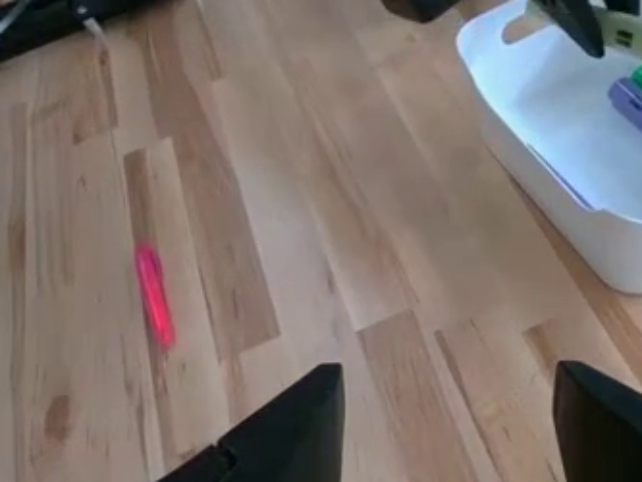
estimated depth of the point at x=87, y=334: 17.6in
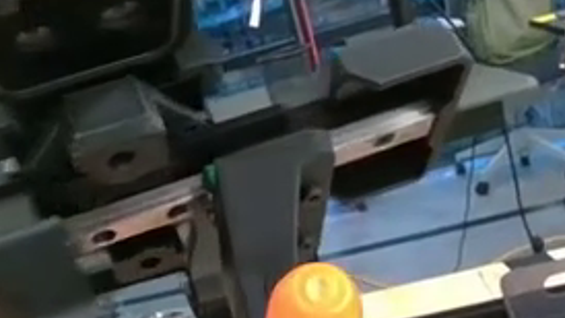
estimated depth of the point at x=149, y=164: 6.4in
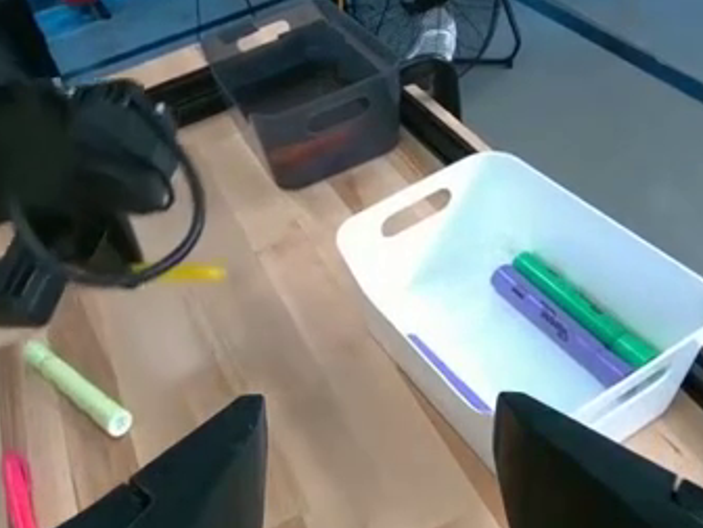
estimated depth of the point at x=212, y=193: 24.8in
